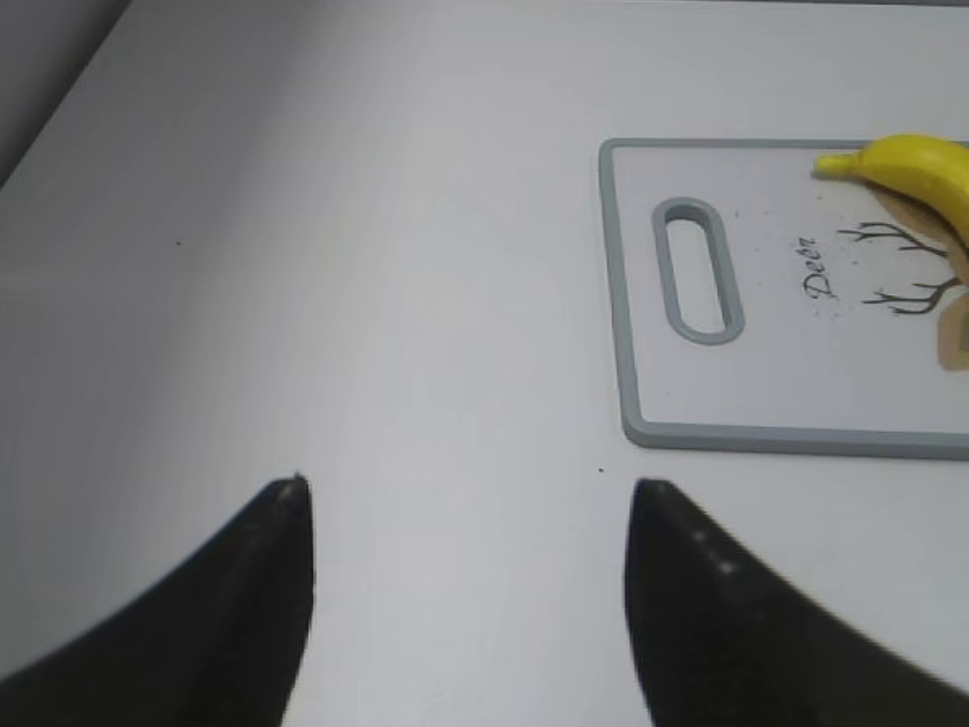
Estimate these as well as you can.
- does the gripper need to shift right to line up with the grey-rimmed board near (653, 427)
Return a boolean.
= true
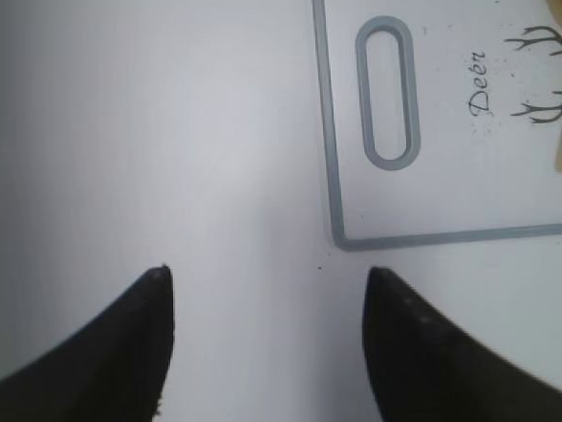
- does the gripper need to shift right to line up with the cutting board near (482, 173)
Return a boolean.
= true
